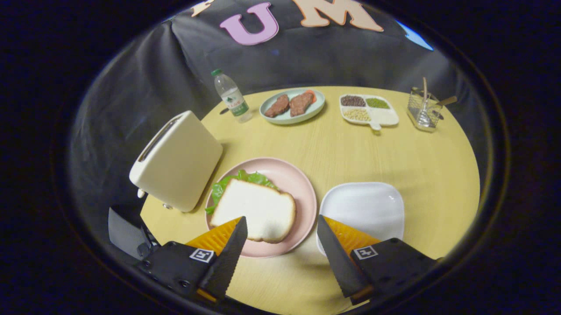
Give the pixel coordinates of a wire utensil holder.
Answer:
(424, 111)

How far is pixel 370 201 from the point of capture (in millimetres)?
194

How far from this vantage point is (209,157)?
330mm

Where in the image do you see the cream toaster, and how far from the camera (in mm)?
(177, 159), 238 mm

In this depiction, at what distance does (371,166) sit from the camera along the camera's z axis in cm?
24.4

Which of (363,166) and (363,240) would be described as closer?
(363,240)

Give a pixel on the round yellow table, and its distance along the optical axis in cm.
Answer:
[394,153], 24.4 cm

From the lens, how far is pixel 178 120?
0.246 metres

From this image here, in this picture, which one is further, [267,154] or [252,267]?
[267,154]

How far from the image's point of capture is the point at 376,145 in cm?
27.3

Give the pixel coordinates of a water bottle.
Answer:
[231,97]

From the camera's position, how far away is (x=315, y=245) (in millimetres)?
178

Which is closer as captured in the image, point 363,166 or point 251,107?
point 363,166

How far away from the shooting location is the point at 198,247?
0.071m

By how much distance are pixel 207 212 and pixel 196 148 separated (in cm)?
16.6

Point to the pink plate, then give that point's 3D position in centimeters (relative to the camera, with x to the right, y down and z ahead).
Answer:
(298,183), at (2.3, 4.1, 24.5)

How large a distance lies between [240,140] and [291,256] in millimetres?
367

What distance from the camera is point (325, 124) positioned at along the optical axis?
0.360 meters

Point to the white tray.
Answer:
[363,205]

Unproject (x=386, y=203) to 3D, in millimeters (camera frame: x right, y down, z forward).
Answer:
(163, 74, 180)

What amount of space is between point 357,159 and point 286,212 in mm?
181

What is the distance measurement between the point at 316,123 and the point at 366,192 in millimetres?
248

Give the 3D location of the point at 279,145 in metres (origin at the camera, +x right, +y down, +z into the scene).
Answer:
(-0.013, -0.048, 0.347)
